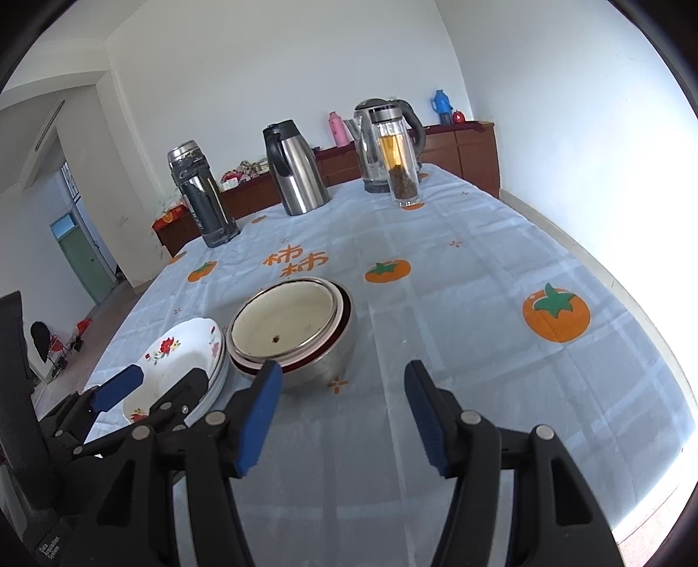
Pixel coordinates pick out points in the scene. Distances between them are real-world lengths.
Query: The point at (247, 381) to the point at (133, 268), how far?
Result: My estimate is 167.8 inches.
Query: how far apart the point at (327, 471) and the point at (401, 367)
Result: approx 4.5 inches
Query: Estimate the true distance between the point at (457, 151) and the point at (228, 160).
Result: About 90.1 inches, straight-line.
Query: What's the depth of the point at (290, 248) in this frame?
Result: It's 20.7 inches away.
